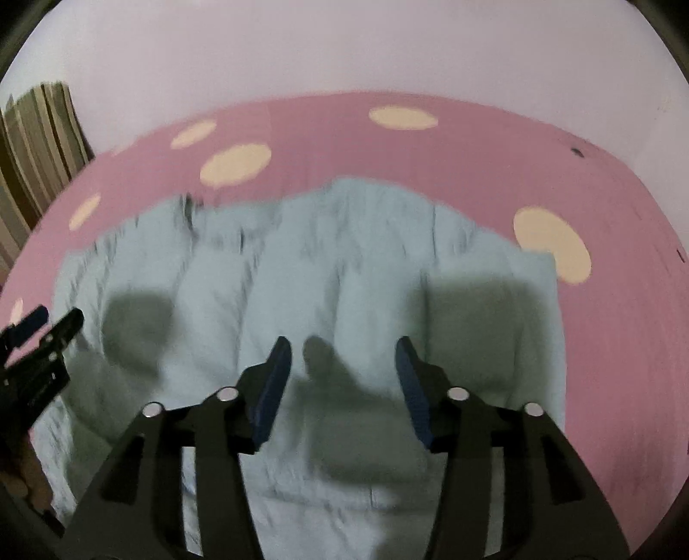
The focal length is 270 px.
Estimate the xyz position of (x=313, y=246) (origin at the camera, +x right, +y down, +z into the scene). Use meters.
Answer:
(-0.021, -0.027, 0.196)

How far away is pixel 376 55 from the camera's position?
376 millimetres

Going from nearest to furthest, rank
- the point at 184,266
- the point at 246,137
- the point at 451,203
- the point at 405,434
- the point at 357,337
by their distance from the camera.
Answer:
the point at 405,434
the point at 357,337
the point at 184,266
the point at 451,203
the point at 246,137

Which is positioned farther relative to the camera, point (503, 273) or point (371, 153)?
point (371, 153)

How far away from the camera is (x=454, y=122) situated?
34.3 cm

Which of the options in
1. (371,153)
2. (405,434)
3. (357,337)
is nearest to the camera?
(405,434)

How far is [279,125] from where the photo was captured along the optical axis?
362mm

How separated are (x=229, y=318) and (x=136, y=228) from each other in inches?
7.24

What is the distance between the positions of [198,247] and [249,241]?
5.0 centimetres

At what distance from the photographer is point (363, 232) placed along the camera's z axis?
7.81 inches

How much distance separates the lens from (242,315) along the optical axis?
16.9cm

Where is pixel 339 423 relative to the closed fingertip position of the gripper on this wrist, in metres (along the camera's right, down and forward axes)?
(-0.003, 0.041, 0.001)

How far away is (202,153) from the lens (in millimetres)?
346

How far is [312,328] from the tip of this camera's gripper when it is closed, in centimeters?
3.7

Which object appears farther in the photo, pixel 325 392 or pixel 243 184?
pixel 243 184

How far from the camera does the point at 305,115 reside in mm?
375

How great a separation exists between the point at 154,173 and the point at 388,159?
0.380m

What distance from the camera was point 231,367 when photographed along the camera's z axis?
15.0 centimetres

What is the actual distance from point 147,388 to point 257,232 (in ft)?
0.512

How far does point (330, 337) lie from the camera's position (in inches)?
6.17

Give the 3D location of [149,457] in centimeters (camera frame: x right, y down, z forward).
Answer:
(-4.8, 4.3, 4.1)

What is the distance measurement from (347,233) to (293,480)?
17.2 cm

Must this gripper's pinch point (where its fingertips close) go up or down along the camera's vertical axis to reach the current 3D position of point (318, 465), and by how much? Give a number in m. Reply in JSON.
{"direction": "down", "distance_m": 0.063}

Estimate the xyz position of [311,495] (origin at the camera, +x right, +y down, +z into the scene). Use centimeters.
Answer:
(-1.7, 11.7, 10.9)

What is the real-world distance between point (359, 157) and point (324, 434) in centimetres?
28.3

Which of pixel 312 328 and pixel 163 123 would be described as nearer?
pixel 312 328

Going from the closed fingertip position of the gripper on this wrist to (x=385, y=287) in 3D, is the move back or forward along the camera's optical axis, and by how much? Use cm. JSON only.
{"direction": "forward", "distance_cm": 4.3}
